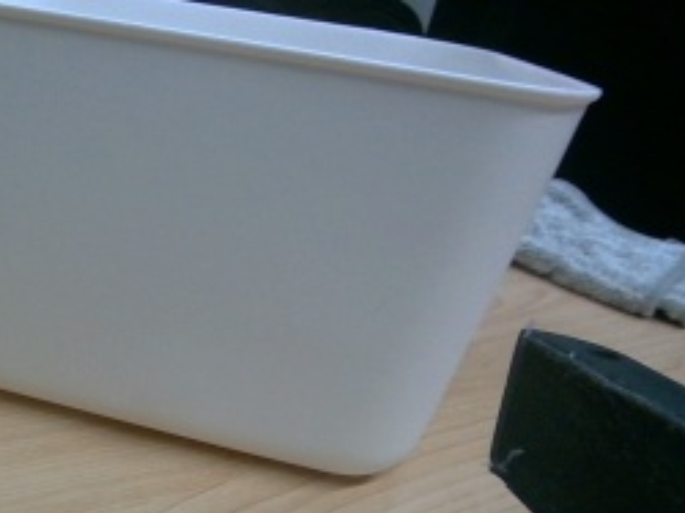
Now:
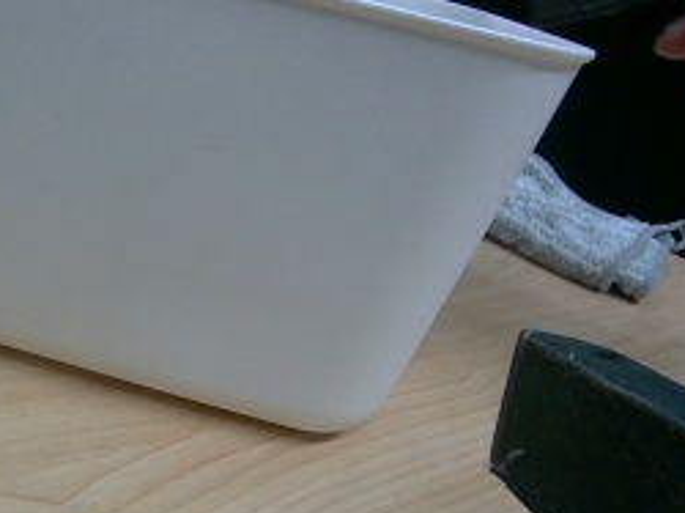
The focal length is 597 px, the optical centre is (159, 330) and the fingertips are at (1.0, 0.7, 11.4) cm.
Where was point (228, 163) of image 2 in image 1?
[242, 214]
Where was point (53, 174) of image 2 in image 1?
[76, 231]
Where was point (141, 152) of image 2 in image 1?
[157, 207]
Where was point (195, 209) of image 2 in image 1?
[214, 260]
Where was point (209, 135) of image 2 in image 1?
[222, 189]
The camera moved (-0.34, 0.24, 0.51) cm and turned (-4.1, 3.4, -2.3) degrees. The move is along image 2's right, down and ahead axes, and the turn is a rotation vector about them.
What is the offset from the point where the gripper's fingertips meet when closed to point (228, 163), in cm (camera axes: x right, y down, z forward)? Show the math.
Match in image 1: (242, 214)
Lens distortion: small, but there's too little parallax to triangulate reliably
Depth by eye ≈ 17.8 cm
Right of the camera = (x - centre x) * depth / focal length = (228 - 159) * 17.8 / 597 = 2.1 cm
Down from the camera = (y - centre y) * depth / focal length = (163 - 330) * 17.8 / 597 = -5.0 cm
Offset = (right, down, depth) - fingertips = (2.1, -5.0, 17.8) - (1.0, 0.7, 11.4) = (1.1, -5.7, 6.4) cm
Would the fingertips close on that exact spot? no
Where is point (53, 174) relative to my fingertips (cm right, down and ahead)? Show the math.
Match in image 1: (76, 231)
Lens distortion: small, but there's too little parallax to triangulate reliably
Depth by eye ≈ 19.2 cm
Right of the camera = (x - centre x) * depth / focal length = (53 - 159) * 19.2 / 597 = -3.4 cm
Down from the camera = (y - centre y) * depth / focal length = (174 - 330) * 19.2 / 597 = -5.0 cm
Offset = (right, down, depth) - fingertips = (-3.4, -5.0, 19.2) - (1.0, 0.7, 11.4) = (-4.4, -5.7, 7.8) cm
Would the fingertips close on that exact spot? no
